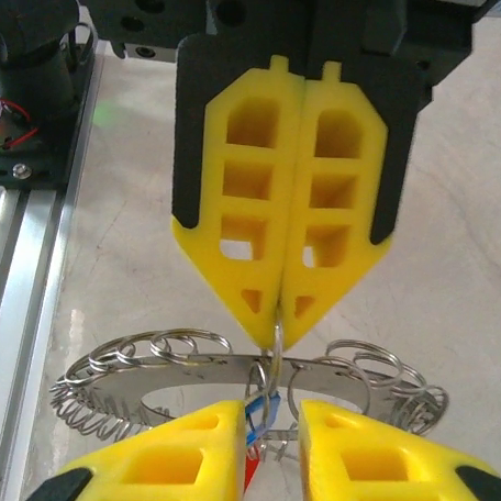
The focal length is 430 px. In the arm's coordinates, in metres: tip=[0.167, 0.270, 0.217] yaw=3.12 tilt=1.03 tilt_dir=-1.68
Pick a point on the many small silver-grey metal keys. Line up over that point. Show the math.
Many small silver-grey metal keys: pixel (130, 377)
Going straight down, the gripper lands at: (223, 494)
Gap right in the image ≈ -0.037 m
Gap up in the image ≈ 0.019 m
Image right, in the arm's axes = (cos(yaw), sin(yaw)) = (cos(3.12), sin(3.12)) = (-1.000, 0.022)
Image up, in the arm's axes = (-sin(yaw), cos(yaw)) = (-0.022, -1.000)
Move = gap right × image right + gap up × image up = -0.037 × (-1.000, 0.022) + 0.019 × (-0.022, -1.000) = (0.037, -0.020) m
Target = tip + move = (0.167, 0.270) + (0.037, -0.020) = (0.204, 0.250) m
Distance to move = √(0.037² + (-0.020)²) = 0.042 m
Already lined up (within 0.02 m)? 0.042 ≥ 0.02, so no
